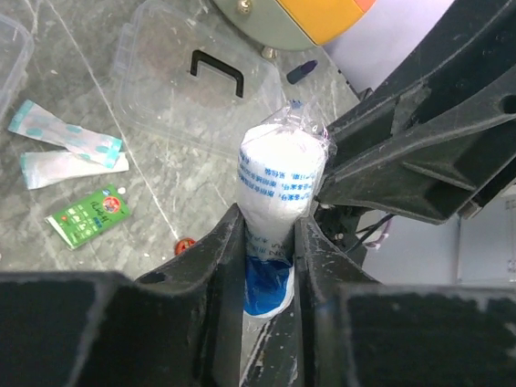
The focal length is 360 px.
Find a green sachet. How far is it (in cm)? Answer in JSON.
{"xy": [99, 211], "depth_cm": 31.4}
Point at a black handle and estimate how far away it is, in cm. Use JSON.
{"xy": [199, 56], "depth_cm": 44.7}
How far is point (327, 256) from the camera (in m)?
0.092
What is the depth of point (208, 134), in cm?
44.8
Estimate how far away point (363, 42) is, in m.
0.716
